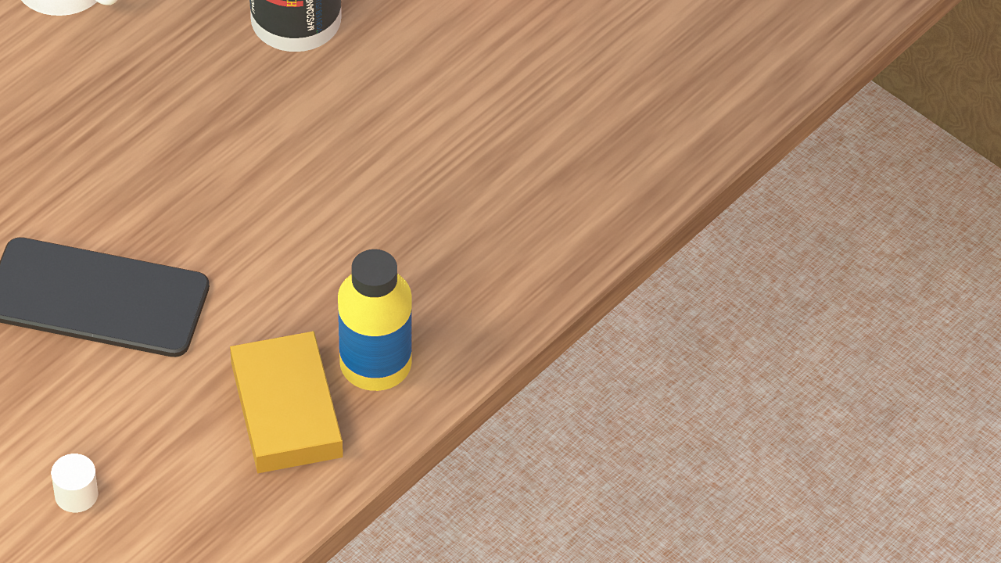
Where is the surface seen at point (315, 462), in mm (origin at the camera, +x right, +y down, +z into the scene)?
(-122, 120, 2281)

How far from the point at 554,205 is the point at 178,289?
27.2 centimetres

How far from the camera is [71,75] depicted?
8.124ft

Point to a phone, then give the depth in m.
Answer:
(100,296), 2.349 m

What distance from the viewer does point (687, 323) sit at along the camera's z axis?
3.388 metres

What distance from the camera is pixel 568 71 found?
8.163ft

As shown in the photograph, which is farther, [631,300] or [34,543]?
[631,300]

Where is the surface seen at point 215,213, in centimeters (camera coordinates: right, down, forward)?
(-19.9, -4.7, 240.4)

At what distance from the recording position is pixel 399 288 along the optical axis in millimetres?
2260

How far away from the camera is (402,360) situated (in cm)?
230.4

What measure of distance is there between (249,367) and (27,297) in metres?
0.168

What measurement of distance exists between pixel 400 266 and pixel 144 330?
0.183 metres

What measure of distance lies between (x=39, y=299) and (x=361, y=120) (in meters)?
0.273

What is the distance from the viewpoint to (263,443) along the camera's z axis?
2265mm

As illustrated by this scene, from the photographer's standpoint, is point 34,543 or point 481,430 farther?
point 481,430

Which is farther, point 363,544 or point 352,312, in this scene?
point 363,544

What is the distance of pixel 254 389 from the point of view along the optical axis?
2.290m

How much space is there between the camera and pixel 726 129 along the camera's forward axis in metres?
2.459

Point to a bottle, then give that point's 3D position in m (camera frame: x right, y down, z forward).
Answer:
[374,323], at (-0.082, 0.027, 2.257)
